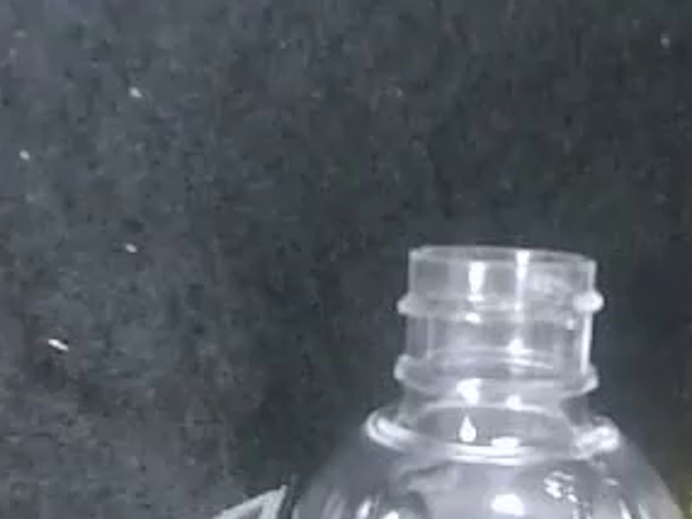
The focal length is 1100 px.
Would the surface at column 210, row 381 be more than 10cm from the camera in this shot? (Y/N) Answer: Y
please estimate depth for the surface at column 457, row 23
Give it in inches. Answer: roughly 4.9in
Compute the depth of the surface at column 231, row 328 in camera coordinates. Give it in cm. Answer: roughly 13.2cm
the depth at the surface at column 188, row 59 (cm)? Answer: roughly 12.9cm
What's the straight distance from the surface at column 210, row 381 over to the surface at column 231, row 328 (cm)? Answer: roughly 0.7cm
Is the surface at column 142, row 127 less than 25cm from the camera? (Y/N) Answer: Y
